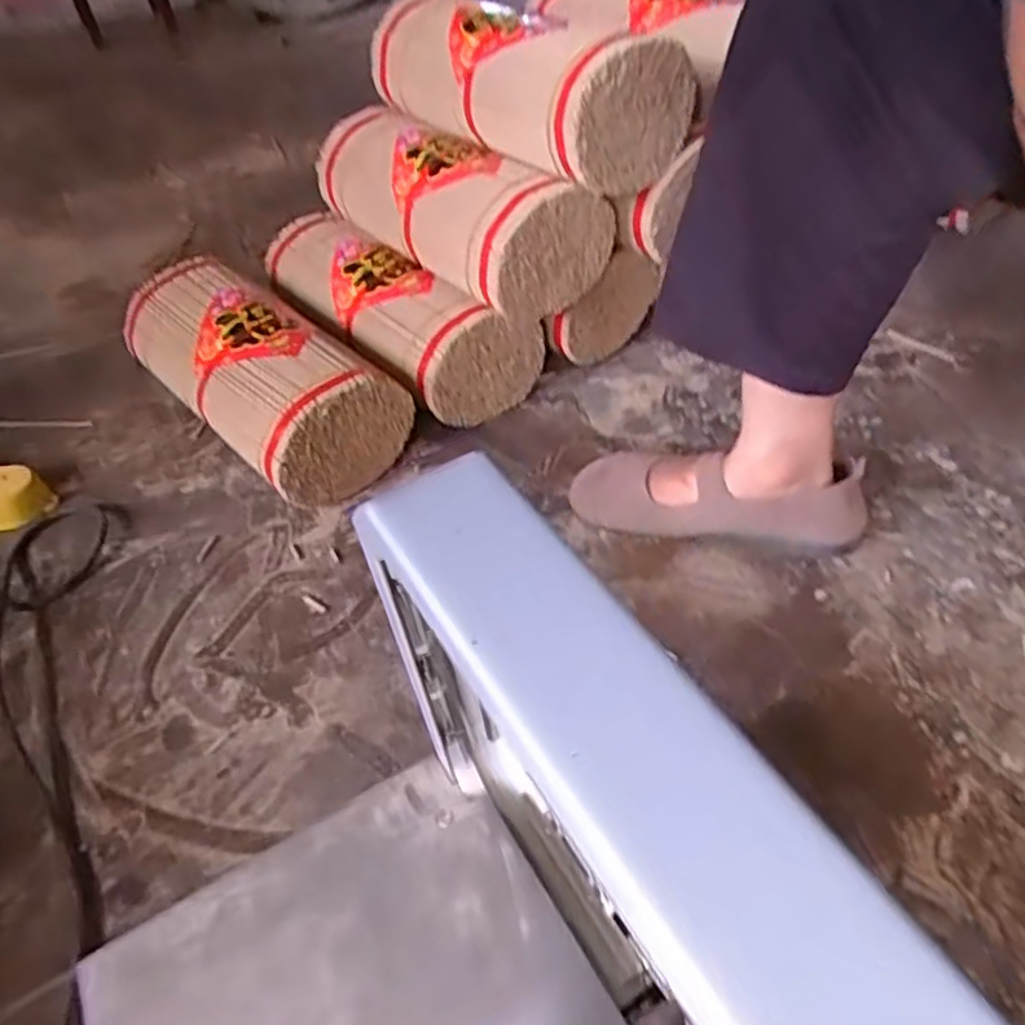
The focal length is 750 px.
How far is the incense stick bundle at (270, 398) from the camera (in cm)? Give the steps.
Edge pixels: (159, 271), (380, 477)
Real size ≈ 30.3 cm
Size in pixels = sqrt((380 - 159)^2 + (477 - 271)^2) = 302 px
Depth = focal length * real size / size in pixels = 750 * 30.3 / 302 = 75.2 cm
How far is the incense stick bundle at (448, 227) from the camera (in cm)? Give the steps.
Edge pixels: (320, 148), (600, 279)
Real size ≈ 32.0 cm
Size in pixels = sqrt((600 - 320)^2 + (279 - 148)^2) = 309 px
Depth = focal length * real size / size in pixels = 750 * 32.0 / 309 = 77.7 cm
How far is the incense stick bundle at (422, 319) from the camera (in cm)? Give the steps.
Edge pixels: (265, 252), (528, 395)
Real size ≈ 32.6 cm
Size in pixels = sqrt((528 - 265)^2 + (395 - 252)^2) = 299 px
Depth = focal length * real size / size in pixels = 750 * 32.6 / 299 = 81.8 cm
